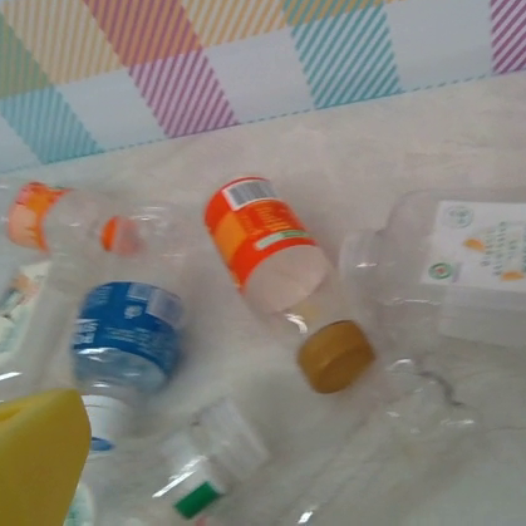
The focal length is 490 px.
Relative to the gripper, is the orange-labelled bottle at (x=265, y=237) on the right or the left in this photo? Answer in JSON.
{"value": "left"}
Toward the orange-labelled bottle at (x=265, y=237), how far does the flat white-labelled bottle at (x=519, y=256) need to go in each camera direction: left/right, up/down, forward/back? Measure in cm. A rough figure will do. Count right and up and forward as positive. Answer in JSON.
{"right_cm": -13, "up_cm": 1, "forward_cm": 5}
